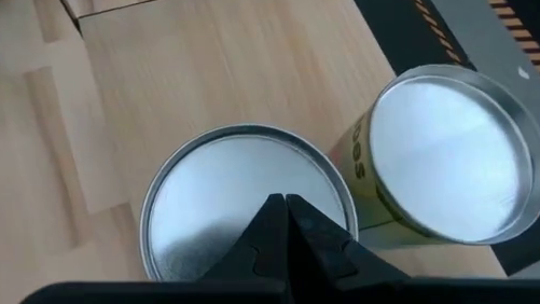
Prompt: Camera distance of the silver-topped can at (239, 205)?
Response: 11.5cm.

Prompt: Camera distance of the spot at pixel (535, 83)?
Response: 153.3cm.

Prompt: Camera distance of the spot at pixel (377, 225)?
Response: 13.9cm.

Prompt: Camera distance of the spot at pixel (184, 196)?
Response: 11.2cm.

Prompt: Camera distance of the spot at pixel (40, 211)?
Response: 32.5cm.

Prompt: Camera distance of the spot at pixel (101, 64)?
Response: 22.4cm.

